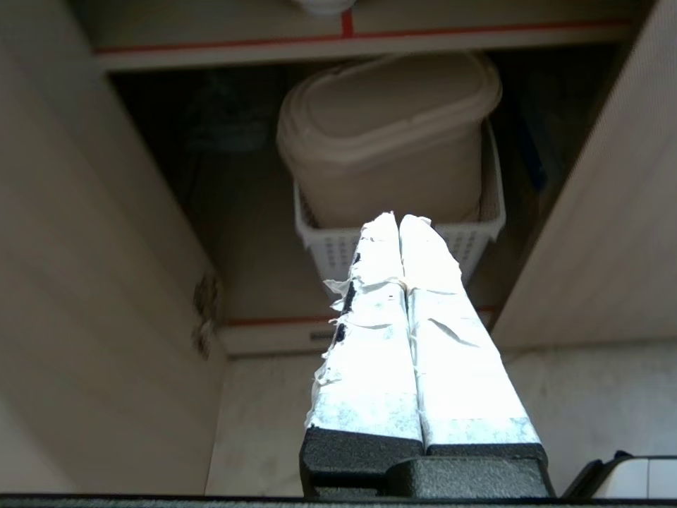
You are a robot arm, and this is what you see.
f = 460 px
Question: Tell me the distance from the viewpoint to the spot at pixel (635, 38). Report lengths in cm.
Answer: That's 27.4 cm.

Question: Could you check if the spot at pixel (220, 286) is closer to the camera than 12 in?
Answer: no

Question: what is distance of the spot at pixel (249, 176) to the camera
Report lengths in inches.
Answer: It's about 35.9 in away.

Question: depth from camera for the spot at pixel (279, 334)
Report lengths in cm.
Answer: Close to 68.7 cm.

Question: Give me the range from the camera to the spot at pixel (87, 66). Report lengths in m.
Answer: About 0.393 m from the camera.

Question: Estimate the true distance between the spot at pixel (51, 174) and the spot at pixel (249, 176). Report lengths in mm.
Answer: 577 mm

